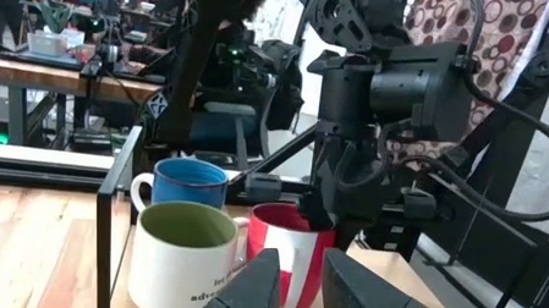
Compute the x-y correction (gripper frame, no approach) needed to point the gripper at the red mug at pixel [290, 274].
0.8cm to the right / 13.3cm down
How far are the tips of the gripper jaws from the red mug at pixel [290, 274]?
roughly 25.5cm
